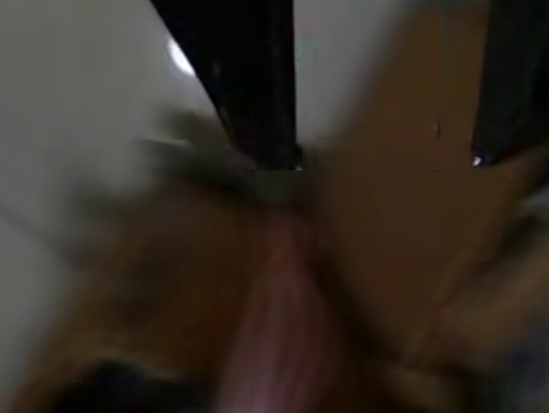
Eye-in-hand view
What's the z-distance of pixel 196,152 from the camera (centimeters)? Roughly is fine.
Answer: 86 cm.
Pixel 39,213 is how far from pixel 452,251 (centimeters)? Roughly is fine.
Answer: 53 cm.
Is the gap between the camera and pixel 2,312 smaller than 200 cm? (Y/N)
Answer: Y.
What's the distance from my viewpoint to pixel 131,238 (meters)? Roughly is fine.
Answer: 0.83 m.
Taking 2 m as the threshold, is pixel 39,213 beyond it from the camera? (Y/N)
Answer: N.
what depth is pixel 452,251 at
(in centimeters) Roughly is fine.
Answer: 54 cm.
